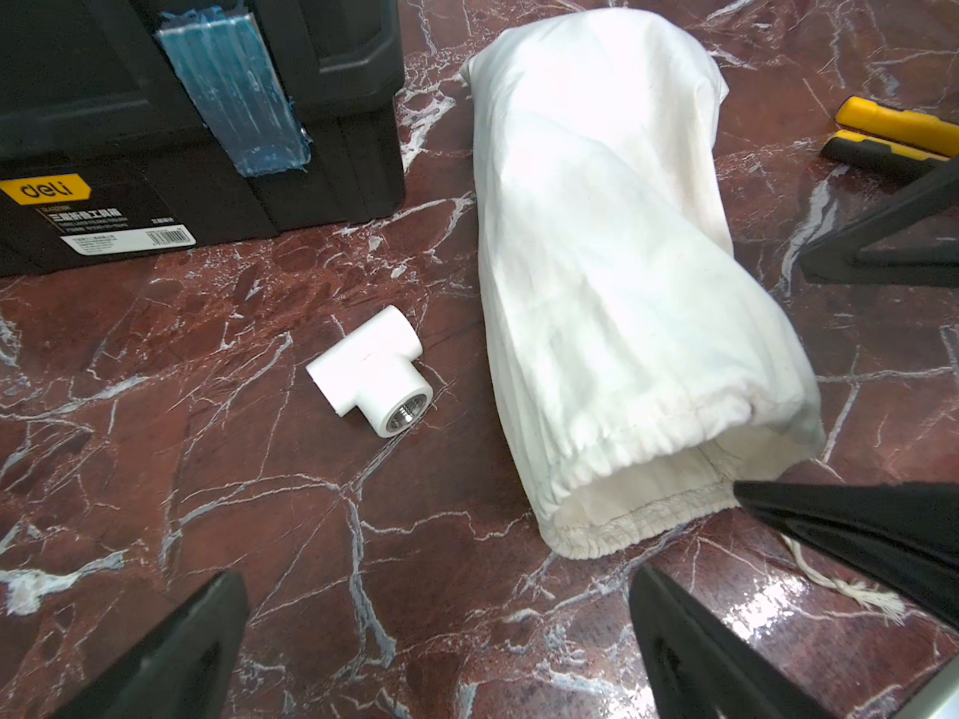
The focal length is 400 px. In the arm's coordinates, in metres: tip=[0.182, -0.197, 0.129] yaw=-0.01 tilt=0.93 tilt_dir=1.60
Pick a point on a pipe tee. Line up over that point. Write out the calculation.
Pipe tee: at (368, 373)
Where the gripper would land: (450, 577)
Gap right in the picture ≈ -0.042 m
Gap up in the picture ≈ 0.094 m
Picture right, in the arm's axes = (cos(yaw), sin(yaw)) = (cos(-0.01), sin(-0.01)) = (1.000, -0.010)
Picture up, in the arm's axes = (-sin(yaw), cos(yaw)) = (0.010, 1.000)
Move = gap right × picture right + gap up × picture up = -0.042 × (1.000, -0.010) + 0.094 × (0.010, 1.000) = (-0.041, 0.094) m
Goal = tip + move = (0.182, -0.197) + (-0.041, 0.094) = (0.141, -0.103) m
Length of the move = √((-0.041)² + 0.094²) = 0.103 m
Already lined up (within 0.02 m)? 0.103 ≥ 0.02, so no
